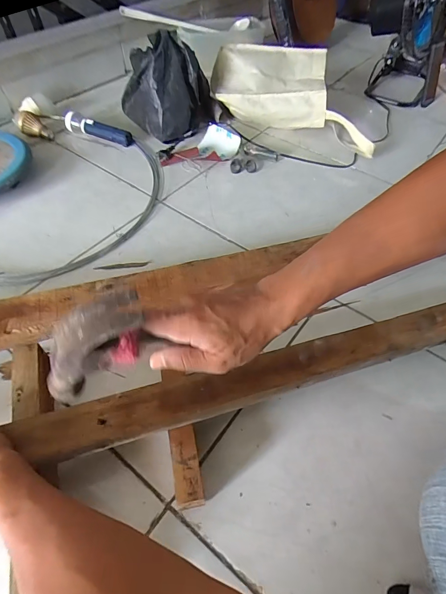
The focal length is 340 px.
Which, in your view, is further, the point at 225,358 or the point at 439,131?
the point at 439,131

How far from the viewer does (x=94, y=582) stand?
0.588 ft

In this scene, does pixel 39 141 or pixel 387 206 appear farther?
pixel 39 141

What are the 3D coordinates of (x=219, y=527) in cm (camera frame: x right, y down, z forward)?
(-0.4, 26.3, 38.7)

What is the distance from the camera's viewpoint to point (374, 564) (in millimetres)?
366

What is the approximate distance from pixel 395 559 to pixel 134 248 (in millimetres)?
585

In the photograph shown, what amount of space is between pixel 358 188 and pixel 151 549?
0.83m

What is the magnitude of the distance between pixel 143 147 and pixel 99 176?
0.14 metres

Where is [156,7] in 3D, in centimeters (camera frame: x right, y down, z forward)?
(-20.0, -87.1, 101.8)

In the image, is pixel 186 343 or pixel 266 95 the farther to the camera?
pixel 266 95

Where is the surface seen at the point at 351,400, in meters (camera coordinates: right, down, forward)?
(0.183, 0.148, 0.482)

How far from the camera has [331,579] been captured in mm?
358

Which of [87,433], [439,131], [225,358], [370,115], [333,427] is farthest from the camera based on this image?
[370,115]

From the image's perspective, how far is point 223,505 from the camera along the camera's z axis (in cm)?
40.1

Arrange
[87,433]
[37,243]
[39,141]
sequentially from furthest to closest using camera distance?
[39,141], [37,243], [87,433]

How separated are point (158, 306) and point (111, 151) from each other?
0.56 metres

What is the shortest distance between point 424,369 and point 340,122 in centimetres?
66.6

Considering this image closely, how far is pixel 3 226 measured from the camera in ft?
2.13

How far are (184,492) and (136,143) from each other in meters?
0.77

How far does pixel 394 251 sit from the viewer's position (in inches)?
11.44

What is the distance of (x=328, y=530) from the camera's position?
0.38 meters

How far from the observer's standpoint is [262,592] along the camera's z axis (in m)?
0.35

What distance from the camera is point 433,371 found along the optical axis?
0.52 m
